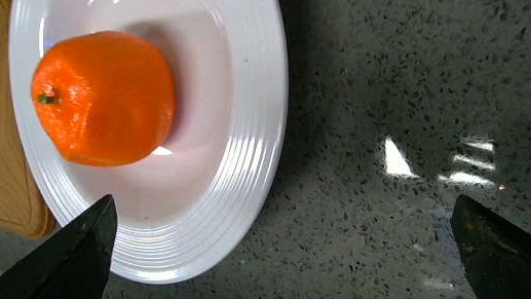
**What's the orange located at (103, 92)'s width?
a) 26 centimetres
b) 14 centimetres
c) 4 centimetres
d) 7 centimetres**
d)

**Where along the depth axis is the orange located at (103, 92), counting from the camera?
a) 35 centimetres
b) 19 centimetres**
b)

